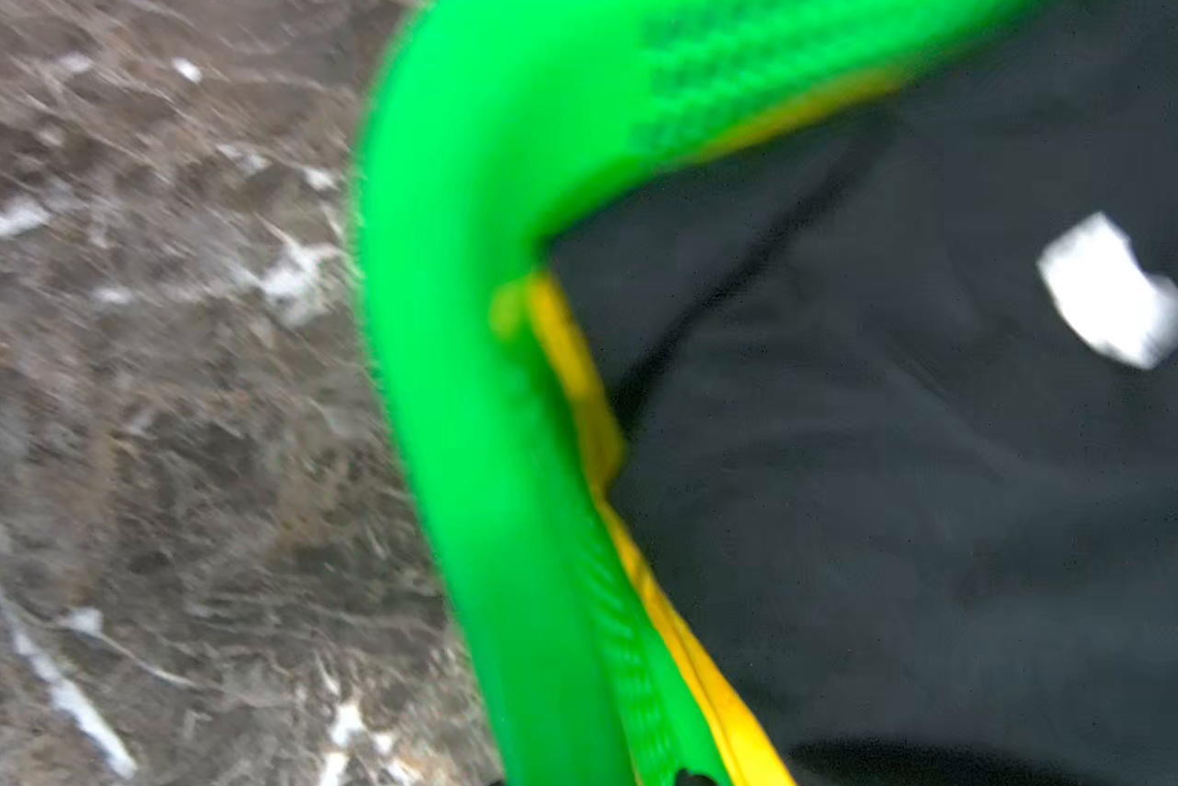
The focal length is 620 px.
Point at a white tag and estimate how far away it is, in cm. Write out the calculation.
Position in the image: (1127, 310)
Endpoints: (1056, 239), (1170, 353)
Apparent size = √((1170 - 1056)² + (353 - 239)²) = 161 px
Actual size ≈ 4.3 cm
Distance from the camera = focal length · actual size / apparent size = 620 · 4.3 / 161 = 16.6 cm
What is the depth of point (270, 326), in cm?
20.1
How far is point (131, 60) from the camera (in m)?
0.217
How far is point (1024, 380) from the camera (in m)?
0.162
